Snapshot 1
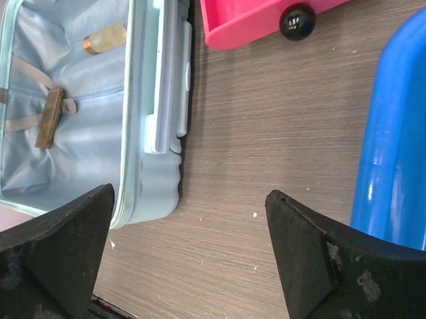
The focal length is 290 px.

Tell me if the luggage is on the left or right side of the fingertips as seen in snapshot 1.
left

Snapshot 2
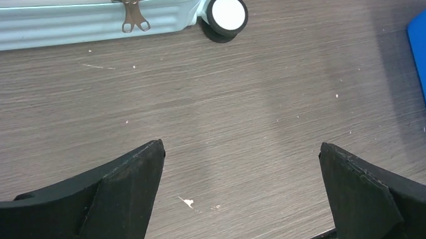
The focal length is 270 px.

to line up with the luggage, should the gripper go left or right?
left

